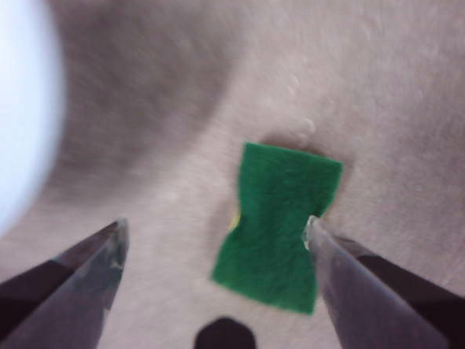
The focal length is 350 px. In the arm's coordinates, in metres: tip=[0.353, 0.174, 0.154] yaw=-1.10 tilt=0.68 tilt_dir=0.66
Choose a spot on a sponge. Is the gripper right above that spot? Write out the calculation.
Sponge: pixel (278, 224)
Going straight down, the gripper lands at: (241, 244)
Offset right in the image ≈ 0.023 m
Offset up in the image ≈ 0.013 m
Image right, in the arm's axes = (cos(yaw), sin(yaw)) = (cos(-1.10), sin(-1.10)) = (0.454, -0.891)
Image up, in the arm's axes = (-sin(yaw), cos(yaw)) = (0.891, 0.454)
Move = offset right × image right + offset up × image up = 0.023 × (0.454, -0.891) + 0.013 × (0.891, 0.454) = (0.022, -0.015) m
Goal = tip + move = (0.353, 0.174) + (0.022, -0.015) = (0.375, 0.159) m
Length of the move = √(0.022² + (-0.015)²) = 0.027 m
Lined up (within 0.02 m)? 0.027 ≥ 0.02, so no
